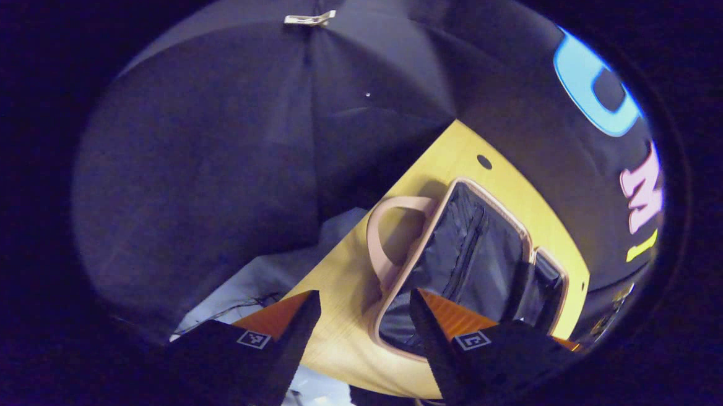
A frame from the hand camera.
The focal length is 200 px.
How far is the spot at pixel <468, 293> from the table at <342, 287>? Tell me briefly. 16.6 centimeters or so.
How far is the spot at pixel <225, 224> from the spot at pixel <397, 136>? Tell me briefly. 60.6 centimeters or so.
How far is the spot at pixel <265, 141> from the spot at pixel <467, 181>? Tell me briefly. 39.7 centimeters or so.
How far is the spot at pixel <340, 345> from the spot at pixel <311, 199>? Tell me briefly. 44.7 centimeters or so.
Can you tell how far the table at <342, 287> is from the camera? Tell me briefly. Looks like 22.3 centimeters.
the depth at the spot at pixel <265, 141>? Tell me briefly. About 36.4 centimeters from the camera.
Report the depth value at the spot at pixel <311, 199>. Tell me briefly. Estimated at 55.7 centimeters.
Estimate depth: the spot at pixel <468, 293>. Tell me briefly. Roughly 20.9 centimeters.
